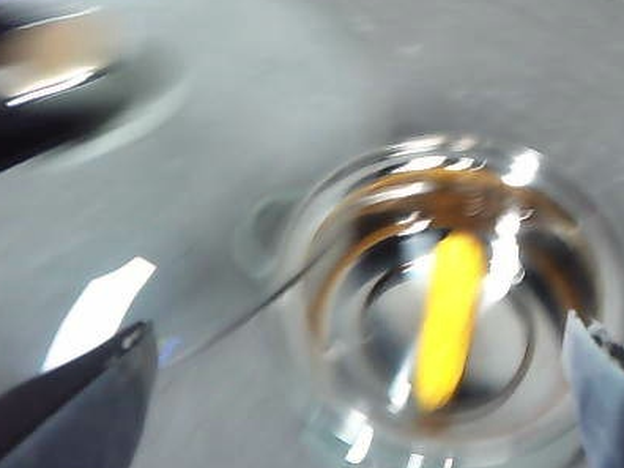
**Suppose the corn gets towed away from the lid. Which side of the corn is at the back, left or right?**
Left.

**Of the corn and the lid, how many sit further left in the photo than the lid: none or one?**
None.

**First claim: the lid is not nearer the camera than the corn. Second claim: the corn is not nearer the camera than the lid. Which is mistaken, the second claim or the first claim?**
The second claim.

